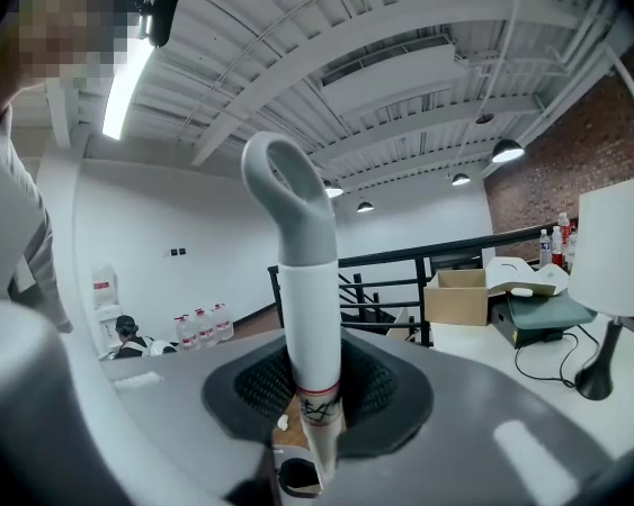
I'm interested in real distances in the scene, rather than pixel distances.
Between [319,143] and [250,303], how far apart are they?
10.481ft

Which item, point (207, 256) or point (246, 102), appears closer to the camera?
point (246, 102)

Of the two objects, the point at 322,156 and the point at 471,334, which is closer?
the point at 471,334

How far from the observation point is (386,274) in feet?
18.22

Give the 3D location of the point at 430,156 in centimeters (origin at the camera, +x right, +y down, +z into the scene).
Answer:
(289.9, -242.5, 343.6)

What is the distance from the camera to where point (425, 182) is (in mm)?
4672

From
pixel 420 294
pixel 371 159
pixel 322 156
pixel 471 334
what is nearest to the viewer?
pixel 471 334

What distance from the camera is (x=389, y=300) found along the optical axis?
570.0 centimetres

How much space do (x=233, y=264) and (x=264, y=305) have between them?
1005 mm

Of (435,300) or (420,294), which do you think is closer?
(435,300)

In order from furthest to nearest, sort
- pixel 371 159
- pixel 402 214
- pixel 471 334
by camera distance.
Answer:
pixel 402 214, pixel 371 159, pixel 471 334

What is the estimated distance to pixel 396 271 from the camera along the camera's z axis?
5.37 m

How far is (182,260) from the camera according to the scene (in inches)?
81.51

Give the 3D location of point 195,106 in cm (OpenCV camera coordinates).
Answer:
(-143.9, -167.5, 131.9)

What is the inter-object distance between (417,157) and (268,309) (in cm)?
505.5

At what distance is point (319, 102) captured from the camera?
178.4cm

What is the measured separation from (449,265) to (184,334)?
7.19m

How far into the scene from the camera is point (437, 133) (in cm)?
257.7

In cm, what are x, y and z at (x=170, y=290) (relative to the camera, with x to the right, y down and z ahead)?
(-196.4, 53.4, 187.9)

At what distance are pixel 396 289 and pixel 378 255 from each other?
5.11 m

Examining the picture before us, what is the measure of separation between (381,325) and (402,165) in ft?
13.84

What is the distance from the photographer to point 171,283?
6.246 ft

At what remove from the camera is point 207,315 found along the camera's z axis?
2.12 meters
